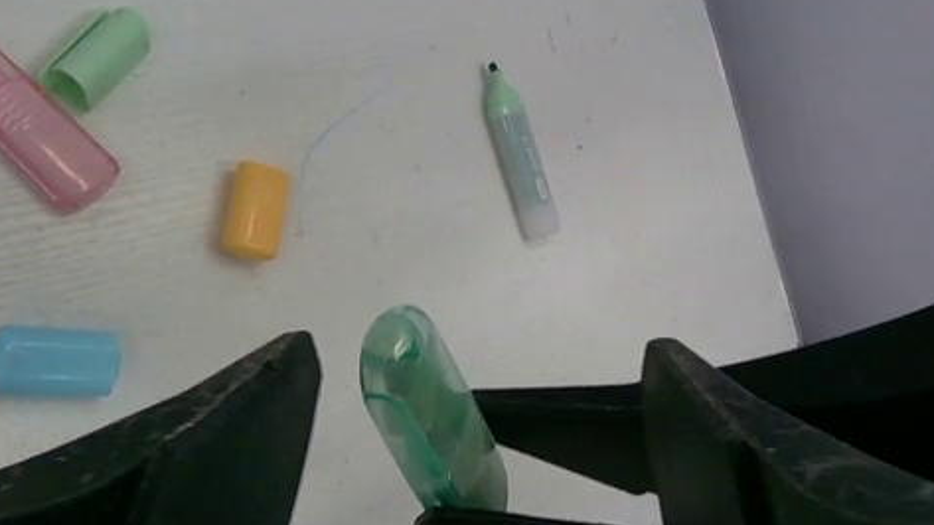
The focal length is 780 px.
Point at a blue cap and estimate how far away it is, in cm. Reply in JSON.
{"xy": [30, 362], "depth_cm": 26.5}
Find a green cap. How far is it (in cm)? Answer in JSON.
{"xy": [113, 42], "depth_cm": 29.3}
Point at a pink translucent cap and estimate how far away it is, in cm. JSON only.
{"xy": [34, 131], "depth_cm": 27.7}
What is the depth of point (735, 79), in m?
0.67
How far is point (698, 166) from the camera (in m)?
0.58
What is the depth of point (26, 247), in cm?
28.3
